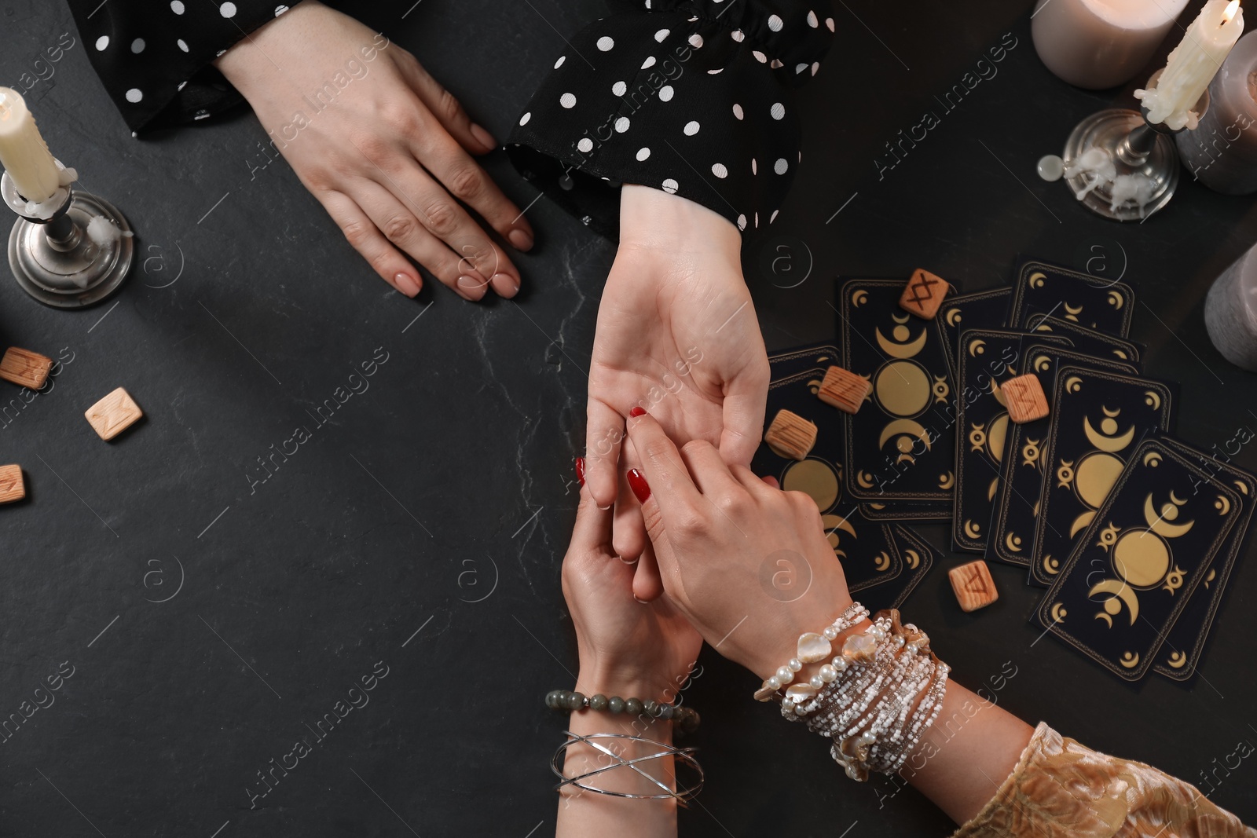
**Question:** Tell me the distance from the camera to the beaded gray stone bracelet located at (626, 708). In cm, please. Round it. Spell it out.
**Answer:** sixty-one centimetres

**Question:** Which is closest to the camera between the beaded white bracelet located at (871, 695) and the tarot card located at (1139, 559)?
**Answer:** the beaded white bracelet

**Question:** Depth estimate for point (402, 333), please. In cm, please. Round it. Spell it out.
**Answer:** sixty-eight centimetres

**Question:** Less than 100 centimetres from the camera: is that where the white pearl bracelet located at (812, 655) is?
**Answer:** yes

**Question:** what depth is point (500, 488) at
In cm, please. Round it. Spell it out.
**Answer:** sixty-seven centimetres

**Question:** What's the distance from my viewpoint to point (42, 661) (cm)? Round it. Spell it out.
**Answer:** sixty-three centimetres

**Question:** If I'm looking through this camera, how far away is point (491, 629) (cm)? Round it. Spell it out.
**Answer:** sixty-five centimetres

